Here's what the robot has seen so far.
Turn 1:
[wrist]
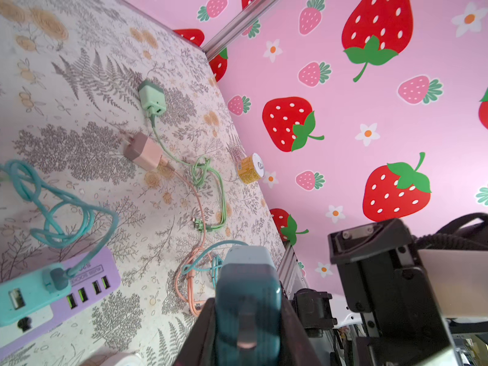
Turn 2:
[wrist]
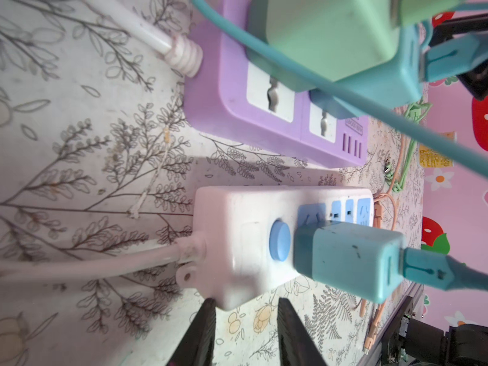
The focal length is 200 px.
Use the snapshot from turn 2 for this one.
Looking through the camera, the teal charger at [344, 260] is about 9.9 centimetres away.
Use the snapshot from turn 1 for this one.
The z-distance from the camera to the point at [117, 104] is 35.2 centimetres.
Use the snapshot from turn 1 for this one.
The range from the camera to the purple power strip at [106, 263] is 23.0 centimetres.
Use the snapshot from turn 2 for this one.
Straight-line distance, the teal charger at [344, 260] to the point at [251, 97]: 8.6 centimetres.
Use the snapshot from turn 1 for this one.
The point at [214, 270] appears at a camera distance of 38.7 centimetres.
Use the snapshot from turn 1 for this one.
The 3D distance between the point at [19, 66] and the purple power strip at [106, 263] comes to 24.3 centimetres.
